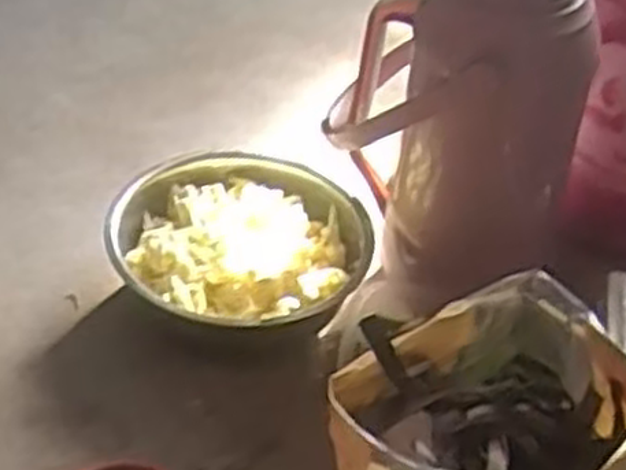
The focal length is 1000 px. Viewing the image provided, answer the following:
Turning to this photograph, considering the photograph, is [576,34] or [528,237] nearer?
[576,34]

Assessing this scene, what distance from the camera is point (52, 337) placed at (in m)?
0.915

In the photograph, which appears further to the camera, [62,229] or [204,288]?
[62,229]

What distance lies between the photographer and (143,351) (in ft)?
2.894

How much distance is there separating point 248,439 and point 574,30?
41.4 cm

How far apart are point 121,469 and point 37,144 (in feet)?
1.517

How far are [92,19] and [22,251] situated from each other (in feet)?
1.717

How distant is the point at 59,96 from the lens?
1191 millimetres

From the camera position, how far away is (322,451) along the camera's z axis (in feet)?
2.735

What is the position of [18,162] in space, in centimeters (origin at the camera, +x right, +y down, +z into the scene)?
(-33.5, -8.1, 110.8)

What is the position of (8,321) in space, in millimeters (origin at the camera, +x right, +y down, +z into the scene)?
(-285, 81, 925)

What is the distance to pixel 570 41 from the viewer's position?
77.0 cm

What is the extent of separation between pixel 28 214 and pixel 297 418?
1.230ft

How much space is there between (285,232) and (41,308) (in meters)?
0.242

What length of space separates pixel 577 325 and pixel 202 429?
0.322 m

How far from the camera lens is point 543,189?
3.012ft

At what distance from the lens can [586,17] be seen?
0.774 meters

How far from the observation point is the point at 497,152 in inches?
34.17

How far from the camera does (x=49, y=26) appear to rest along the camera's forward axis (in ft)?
4.480

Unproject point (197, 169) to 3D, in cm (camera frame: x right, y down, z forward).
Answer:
(-11.5, -6.5, 98.5)

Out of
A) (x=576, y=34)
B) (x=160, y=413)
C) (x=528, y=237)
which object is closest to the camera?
(x=576, y=34)

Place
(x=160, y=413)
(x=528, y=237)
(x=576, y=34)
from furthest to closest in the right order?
(x=528, y=237), (x=160, y=413), (x=576, y=34)
